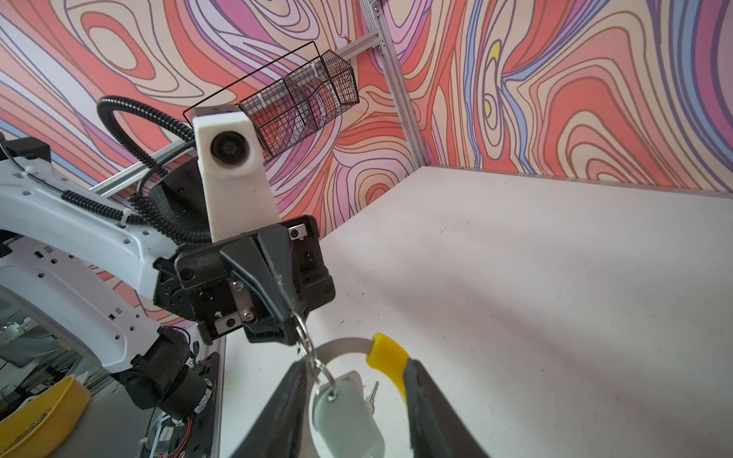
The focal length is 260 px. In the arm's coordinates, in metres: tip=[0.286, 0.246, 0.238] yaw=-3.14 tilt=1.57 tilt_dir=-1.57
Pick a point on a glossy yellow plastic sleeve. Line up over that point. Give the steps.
Glossy yellow plastic sleeve: pixel (388, 358)
Where the gripper would land: (385, 430)
Gap right in the image ≈ 0.012 m
Gap up in the image ≈ 0.011 m
Image right, in the arm's axes = (cos(yaw), sin(yaw)) = (cos(-3.14), sin(-3.14)) = (-1.000, -0.002)
Image up, in the arm's axes = (-sin(yaw), cos(yaw)) = (0.002, -1.000)
Move = gap right × image right + gap up × image up = 0.012 × (-1.000, -0.002) + 0.011 × (0.002, -1.000) = (-0.012, -0.011) m
Goal = tip + move = (0.286, 0.246) + (-0.012, -0.011) = (0.274, 0.235) m
Distance to move = √((-0.012)² + (-0.011)²) = 0.016 m
Lined up before moving (within 0.02 m)? 0.016 < 0.02, so yes
